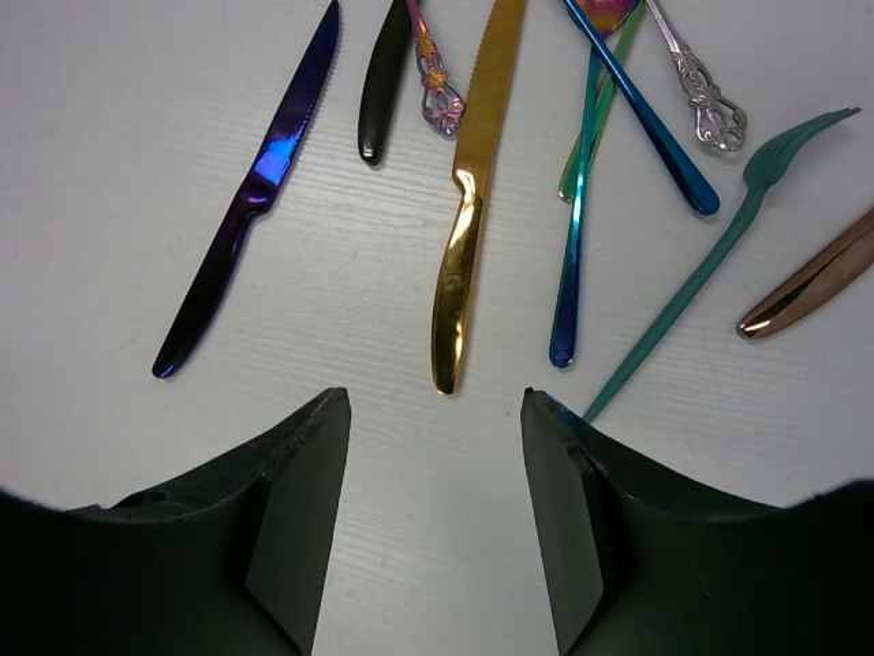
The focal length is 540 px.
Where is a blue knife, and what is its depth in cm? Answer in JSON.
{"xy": [260, 190], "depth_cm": 27.2}
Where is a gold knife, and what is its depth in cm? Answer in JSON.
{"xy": [848, 256], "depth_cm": 21.9}
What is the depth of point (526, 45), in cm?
25.4
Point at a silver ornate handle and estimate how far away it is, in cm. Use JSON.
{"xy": [720, 122], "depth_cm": 23.4}
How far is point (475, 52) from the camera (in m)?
0.259
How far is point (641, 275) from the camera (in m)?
0.238
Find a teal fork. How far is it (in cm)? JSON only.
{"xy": [769, 164], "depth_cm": 22.6}
